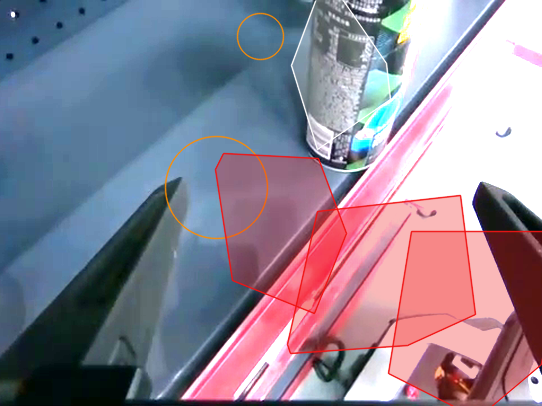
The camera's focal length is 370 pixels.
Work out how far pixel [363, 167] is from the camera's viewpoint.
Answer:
27.8 cm
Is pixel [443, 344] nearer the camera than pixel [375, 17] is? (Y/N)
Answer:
N
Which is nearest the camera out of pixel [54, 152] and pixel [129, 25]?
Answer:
pixel [54, 152]
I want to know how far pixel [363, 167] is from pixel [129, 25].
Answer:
26.3 cm
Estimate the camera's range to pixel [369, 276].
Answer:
105.2 cm
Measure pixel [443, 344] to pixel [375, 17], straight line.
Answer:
96.0 cm
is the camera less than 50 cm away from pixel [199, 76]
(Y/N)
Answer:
Y
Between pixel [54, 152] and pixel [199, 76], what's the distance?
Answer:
13.0 cm
